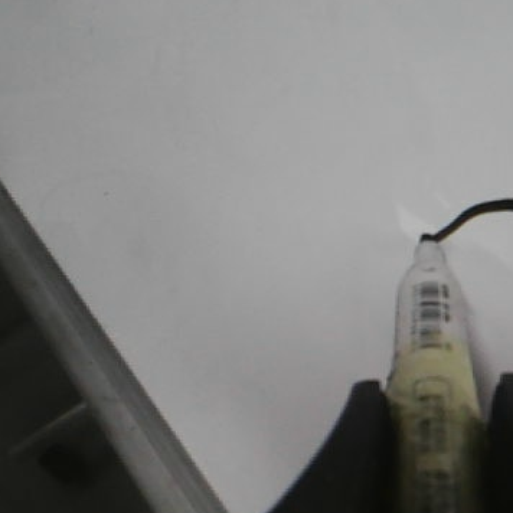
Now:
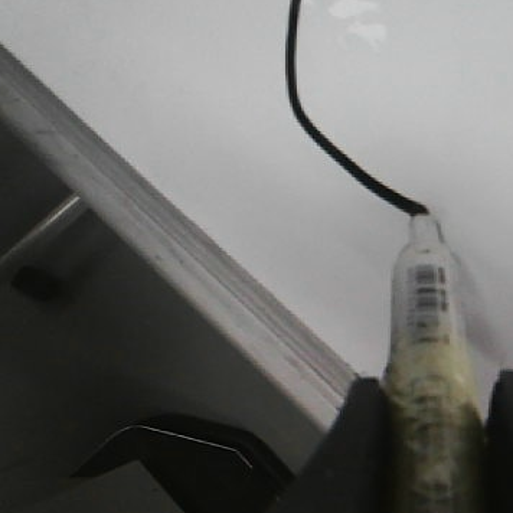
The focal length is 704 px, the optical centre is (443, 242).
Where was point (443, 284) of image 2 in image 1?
moved
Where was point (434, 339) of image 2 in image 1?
moved
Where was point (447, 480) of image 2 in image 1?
moved
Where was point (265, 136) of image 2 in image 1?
hidden
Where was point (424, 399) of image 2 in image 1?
moved
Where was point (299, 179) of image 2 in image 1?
out of view
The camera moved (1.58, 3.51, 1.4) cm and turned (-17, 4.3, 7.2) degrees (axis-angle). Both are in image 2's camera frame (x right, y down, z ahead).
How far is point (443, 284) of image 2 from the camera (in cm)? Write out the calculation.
Same point in image 1: it moved, so can't triangulate
Depth by eye ≈ 11.5 cm
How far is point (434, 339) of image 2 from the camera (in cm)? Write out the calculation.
Same point in image 1: it moved, so can't triangulate
Depth by eye ≈ 10.7 cm
